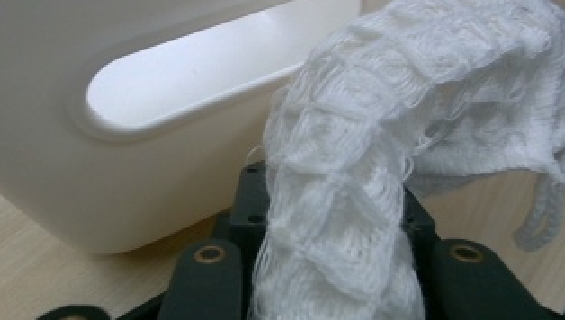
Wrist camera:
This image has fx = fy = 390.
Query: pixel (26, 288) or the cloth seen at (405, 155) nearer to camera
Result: The cloth seen at (405, 155).
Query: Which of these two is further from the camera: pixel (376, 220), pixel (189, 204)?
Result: That would be pixel (189, 204).
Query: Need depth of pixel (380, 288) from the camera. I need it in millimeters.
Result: 63 mm, roughly.
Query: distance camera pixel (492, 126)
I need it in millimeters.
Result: Roughly 94 mm.
